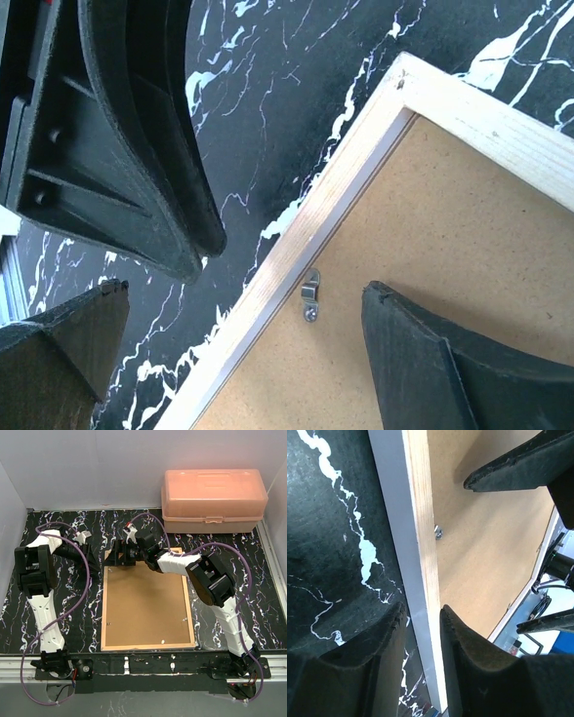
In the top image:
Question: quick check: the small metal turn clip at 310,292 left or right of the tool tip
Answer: To line up with the small metal turn clip at 310,292, the gripper must shift right.

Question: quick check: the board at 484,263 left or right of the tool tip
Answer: To line up with the board at 484,263, the gripper must shift right.

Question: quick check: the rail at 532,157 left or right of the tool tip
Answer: To line up with the rail at 532,157, the gripper must shift right.

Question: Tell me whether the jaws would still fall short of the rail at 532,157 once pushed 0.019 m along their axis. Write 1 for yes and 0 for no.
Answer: 0

